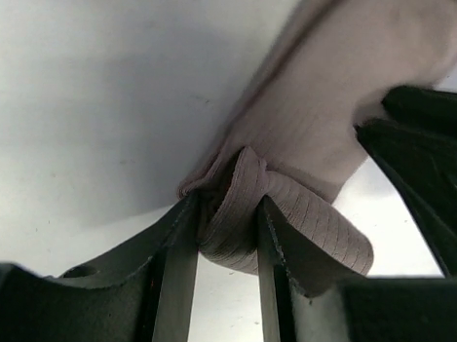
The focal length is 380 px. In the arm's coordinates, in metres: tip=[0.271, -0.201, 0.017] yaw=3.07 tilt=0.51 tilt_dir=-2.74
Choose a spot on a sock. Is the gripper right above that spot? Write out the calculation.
Sock: at (401, 7)
Where the gripper would land: (228, 201)
Error right in the image ≈ 0.075 m
Error up in the image ≈ 0.064 m
Image right, in the arm's axes = (cos(yaw), sin(yaw)) = (cos(3.07), sin(3.07)) = (-0.997, 0.072)
Image up, in the arm's axes = (-sin(yaw), cos(yaw)) = (-0.072, -0.997)
Move = error right × image right + error up × image up = 0.075 × (-0.997, 0.072) + 0.064 × (-0.072, -0.997) = (-0.079, -0.058) m
Target = tip + move = (0.271, -0.201) + (-0.079, -0.058) = (0.192, -0.259) m
Length of the move = √((-0.079)² + (-0.058)²) = 0.098 m
Lined up (within 0.02 m)? 0.098 ≥ 0.02, so no
